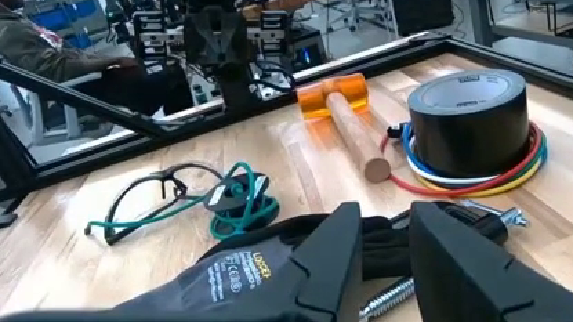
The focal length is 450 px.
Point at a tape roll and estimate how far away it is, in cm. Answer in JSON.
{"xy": [470, 118], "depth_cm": 37.1}
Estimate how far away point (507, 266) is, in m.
0.072
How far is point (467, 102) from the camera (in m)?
0.455
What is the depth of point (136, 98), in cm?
227.0
